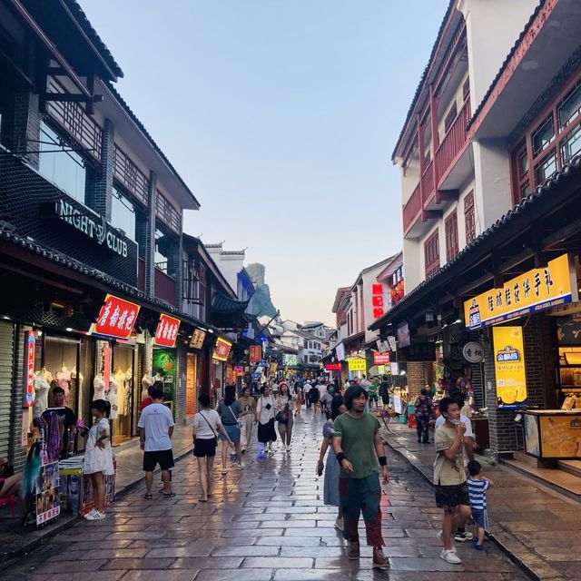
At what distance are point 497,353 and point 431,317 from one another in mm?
2883

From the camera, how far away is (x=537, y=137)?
11.8 metres

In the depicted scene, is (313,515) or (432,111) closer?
(313,515)

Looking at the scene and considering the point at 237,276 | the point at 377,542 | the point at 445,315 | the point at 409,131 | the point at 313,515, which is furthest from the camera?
the point at 237,276

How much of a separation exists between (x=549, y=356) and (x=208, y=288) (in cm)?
2067

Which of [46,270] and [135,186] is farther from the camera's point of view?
[135,186]

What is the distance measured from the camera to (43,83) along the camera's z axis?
11336 mm

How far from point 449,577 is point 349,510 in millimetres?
1159

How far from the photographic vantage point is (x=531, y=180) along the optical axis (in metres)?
12.1

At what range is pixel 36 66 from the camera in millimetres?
11344

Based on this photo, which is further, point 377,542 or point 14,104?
point 14,104

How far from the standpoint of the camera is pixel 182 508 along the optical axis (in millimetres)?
8859

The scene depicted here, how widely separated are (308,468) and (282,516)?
4.44 meters

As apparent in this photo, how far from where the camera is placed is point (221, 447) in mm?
16625

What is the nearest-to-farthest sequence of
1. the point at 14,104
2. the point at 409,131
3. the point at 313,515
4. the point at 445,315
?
the point at 313,515
the point at 14,104
the point at 445,315
the point at 409,131

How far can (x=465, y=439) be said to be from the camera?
266 inches

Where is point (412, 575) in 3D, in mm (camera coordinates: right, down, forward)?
(1202, 2801, 5723)

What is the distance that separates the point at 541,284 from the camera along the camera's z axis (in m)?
7.95

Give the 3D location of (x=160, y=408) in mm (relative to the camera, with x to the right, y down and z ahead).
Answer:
(-2211, 1995, 9867)

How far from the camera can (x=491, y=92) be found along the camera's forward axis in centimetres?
1188

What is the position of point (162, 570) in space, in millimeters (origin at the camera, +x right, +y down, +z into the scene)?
(-1320, 2877, 5973)

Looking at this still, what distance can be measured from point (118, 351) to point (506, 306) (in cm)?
1074

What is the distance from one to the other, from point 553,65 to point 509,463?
7438 mm
